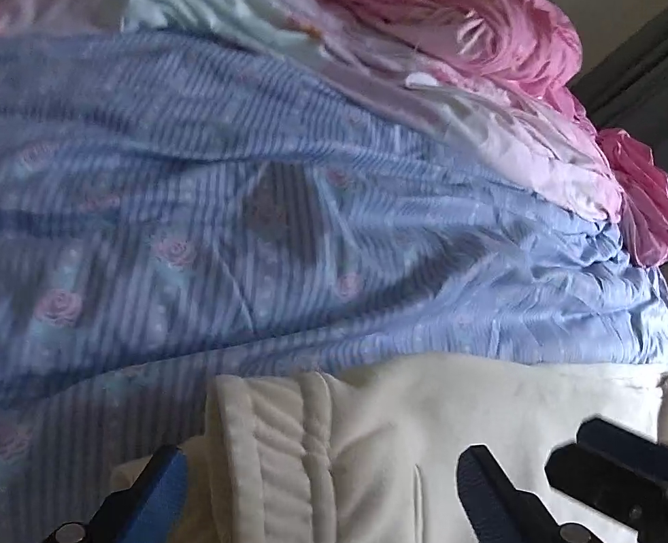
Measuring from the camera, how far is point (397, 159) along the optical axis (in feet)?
1.20

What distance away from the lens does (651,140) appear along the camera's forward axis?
1.56 meters

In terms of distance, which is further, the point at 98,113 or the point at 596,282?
the point at 596,282

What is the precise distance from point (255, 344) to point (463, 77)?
47.7cm

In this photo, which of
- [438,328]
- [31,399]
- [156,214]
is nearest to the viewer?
[31,399]

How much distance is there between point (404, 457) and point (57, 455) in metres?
0.16

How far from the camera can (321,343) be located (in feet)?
0.72

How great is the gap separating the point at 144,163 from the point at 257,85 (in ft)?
0.48

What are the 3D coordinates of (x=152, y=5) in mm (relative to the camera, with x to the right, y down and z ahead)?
(-165, -260, 310)

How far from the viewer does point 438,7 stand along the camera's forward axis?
1.432 feet

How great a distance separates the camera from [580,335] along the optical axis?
16.95 inches

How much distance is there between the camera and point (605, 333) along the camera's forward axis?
0.48 meters

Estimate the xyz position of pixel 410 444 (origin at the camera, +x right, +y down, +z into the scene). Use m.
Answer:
(0.041, 0.091, 0.204)

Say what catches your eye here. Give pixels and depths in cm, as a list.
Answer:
- ribbed waistband [275,531]: 12.0 cm

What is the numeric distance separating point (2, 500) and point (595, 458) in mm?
230

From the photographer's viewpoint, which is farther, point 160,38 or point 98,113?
point 160,38

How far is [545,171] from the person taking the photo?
522 mm

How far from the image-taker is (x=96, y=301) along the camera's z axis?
16.9cm
